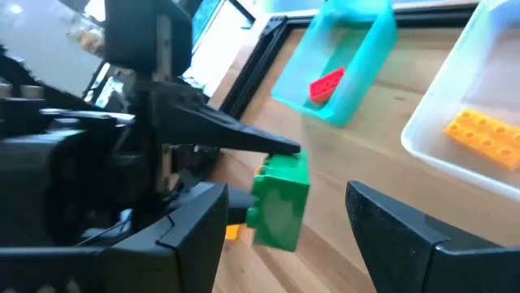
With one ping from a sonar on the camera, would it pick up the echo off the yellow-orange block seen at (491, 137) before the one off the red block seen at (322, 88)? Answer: yes
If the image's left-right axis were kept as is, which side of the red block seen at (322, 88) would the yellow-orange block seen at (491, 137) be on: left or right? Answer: right
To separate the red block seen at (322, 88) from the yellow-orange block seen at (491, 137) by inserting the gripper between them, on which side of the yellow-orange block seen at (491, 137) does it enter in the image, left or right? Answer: left
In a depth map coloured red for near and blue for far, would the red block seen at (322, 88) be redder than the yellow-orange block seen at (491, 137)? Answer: no
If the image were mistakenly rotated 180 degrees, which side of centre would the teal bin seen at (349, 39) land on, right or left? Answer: left
